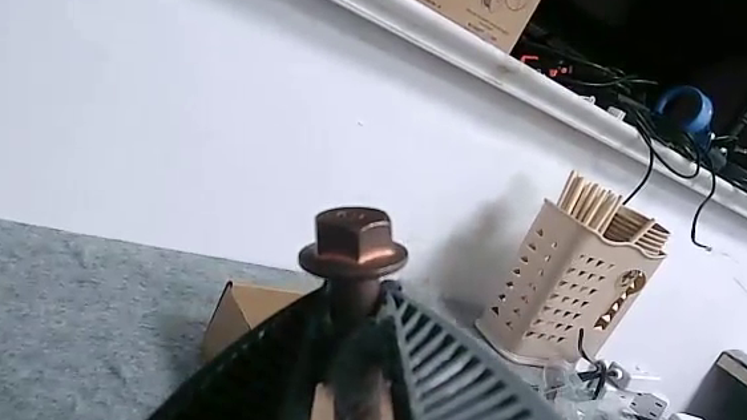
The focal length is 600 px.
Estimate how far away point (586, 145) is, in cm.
68.7
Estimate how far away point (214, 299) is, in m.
0.451
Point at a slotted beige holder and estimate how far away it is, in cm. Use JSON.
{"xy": [573, 281], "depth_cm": 59.3}
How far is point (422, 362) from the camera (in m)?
0.100
